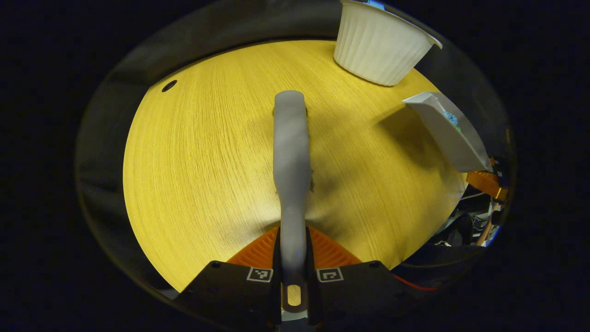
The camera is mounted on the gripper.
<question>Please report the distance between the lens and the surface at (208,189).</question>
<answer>I'd say 6 inches.</answer>
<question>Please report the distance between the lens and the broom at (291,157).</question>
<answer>I'd say 5 inches.</answer>
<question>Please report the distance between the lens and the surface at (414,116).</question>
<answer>I'd say 7 inches.</answer>
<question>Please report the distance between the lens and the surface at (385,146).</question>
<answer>I'd say 7 inches.</answer>
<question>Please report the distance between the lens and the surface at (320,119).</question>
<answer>I'd say 7 inches.</answer>
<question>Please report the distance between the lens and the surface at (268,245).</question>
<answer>I'd say 4 inches.</answer>
